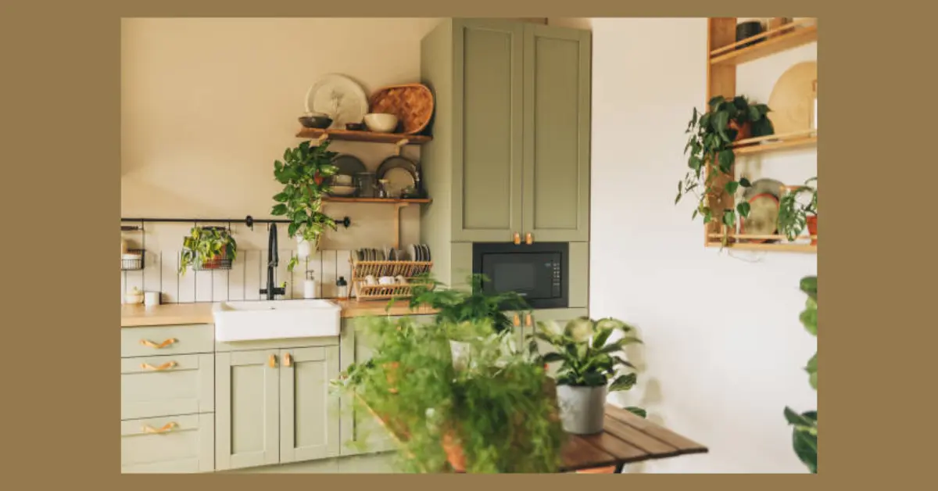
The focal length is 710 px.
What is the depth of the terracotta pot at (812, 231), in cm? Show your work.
Edge pixels: (811, 214), (814, 245)
True size ≈ 10.9 cm
Size in pixels = √((814 − 811)² + (245 − 214)²) = 31 px
Distance from the camera = focal length × true size ÷ size in pixels = 710 × 10.9 ÷ 31 = 249.6 cm
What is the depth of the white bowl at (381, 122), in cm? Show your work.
Edge pixels: (363, 121), (398, 122)
True size ≈ 19.5 cm
Size in pixels = √((398 − 363)² + (122 − 121)²) = 35 px
Distance from the camera = focal length × true size ÷ size in pixels = 710 × 19.5 ÷ 35 = 395.6 cm
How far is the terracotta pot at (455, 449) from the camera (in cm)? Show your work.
Edge pixels: (447, 430), (463, 472)
True size ≈ 8.9 cm
Size in pixels = √((463 − 447)² + (472 − 430)²) = 45 px
Distance from the camera = focal length × true size ÷ size in pixels = 710 × 8.9 ÷ 45 = 140.4 cm
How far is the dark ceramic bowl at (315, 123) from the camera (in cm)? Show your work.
Edge pixels: (298, 121), (332, 121)
True size ≈ 18.6 cm
Size in pixels = 332 − 298 = 34 px
Distance from the camera = focal length × true size ÷ size in pixels = 710 × 18.6 ÷ 34 = 388.4 cm
